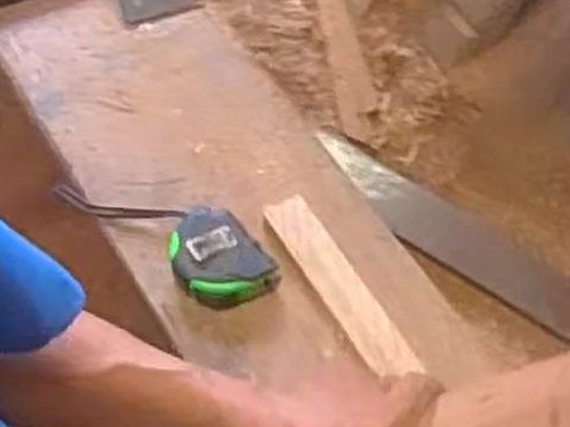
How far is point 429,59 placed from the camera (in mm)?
1305

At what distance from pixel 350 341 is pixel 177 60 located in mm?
300

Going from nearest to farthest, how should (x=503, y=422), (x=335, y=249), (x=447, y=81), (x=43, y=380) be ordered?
(x=43, y=380)
(x=503, y=422)
(x=335, y=249)
(x=447, y=81)

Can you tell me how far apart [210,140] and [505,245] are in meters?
0.632

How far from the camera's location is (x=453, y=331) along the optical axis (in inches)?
29.75

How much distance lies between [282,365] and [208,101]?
247 millimetres

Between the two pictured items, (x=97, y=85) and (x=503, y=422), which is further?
(x=97, y=85)

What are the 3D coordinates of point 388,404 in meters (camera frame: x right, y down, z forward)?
(0.066, 0.123, 0.624)

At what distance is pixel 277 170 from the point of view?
32.01 inches

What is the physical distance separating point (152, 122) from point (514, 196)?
677mm

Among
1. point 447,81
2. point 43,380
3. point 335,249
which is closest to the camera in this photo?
point 43,380

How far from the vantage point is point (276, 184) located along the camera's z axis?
0.809 m

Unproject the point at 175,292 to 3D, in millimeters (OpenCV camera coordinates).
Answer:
(-87, 62, 763)

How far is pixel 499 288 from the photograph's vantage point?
4.300 feet

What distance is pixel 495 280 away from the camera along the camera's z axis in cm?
131.3

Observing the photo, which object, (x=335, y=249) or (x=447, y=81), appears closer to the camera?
(x=335, y=249)

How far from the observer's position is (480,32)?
1.263 meters

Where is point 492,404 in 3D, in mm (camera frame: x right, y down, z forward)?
(139, 128, 652)

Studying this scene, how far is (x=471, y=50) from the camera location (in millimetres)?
1268

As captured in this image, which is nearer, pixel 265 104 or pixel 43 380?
pixel 43 380

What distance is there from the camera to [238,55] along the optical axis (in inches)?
34.15

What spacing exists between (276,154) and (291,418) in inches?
11.51

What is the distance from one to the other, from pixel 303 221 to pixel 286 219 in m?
0.016
